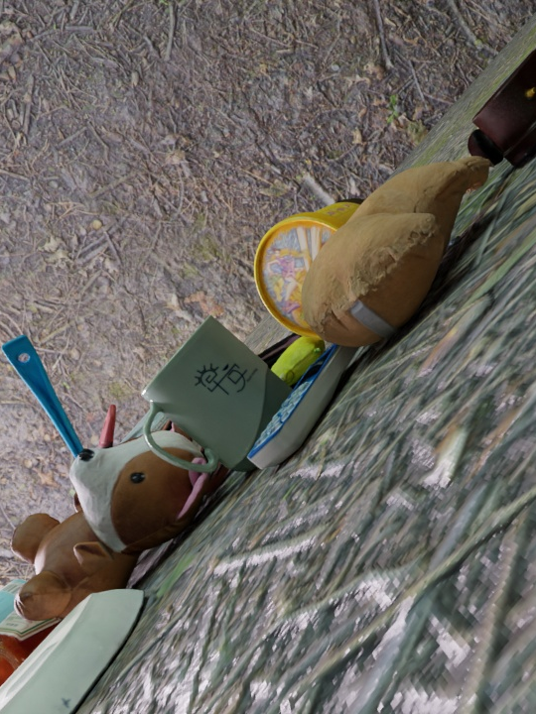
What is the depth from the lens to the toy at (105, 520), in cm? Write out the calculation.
Opposite edges: (16, 612), (193, 442)
Physical span across the line of sight ≈ 21.1 cm
Span in pixels = sqrt((193 - 16)^2 + (612 - 442)^2) = 245 px
Focal length ≈ 910 px
Depth = focal length * physical span / span in pixels = 910 * 21.1 / 245 = 78.4 cm
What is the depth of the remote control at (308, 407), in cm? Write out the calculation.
Opposite edges: (345, 346), (261, 468)
Physical span across the line of sight ≈ 10.7 cm
Span in pixels = sqrt((345 - 261)^2 + (468 - 346)^2) = 148 px
Depth = focal length * physical span / span in pixels = 910 * 10.7 / 148 = 65.8 cm
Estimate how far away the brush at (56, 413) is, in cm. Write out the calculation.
Opposite edges: (13, 338), (122, 549)
Physical span across the line of sight ≈ 22.6 cm
Span in pixels = sqrt((122 - 13)^2 + (549 - 338)^2) = 237 px
Depth = focal length * physical span / span in pixels = 910 * 22.6 / 237 = 86.8 cm
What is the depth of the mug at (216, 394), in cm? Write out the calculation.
Opposite edges: (151, 380), (255, 467)
Physical span across the line of sight ≈ 10.7 cm
Span in pixels = sqrt((255 - 151)^2 + (467 - 380)^2) = 136 px
Depth = focal length * physical span / span in pixels = 910 * 10.7 / 136 = 71.6 cm
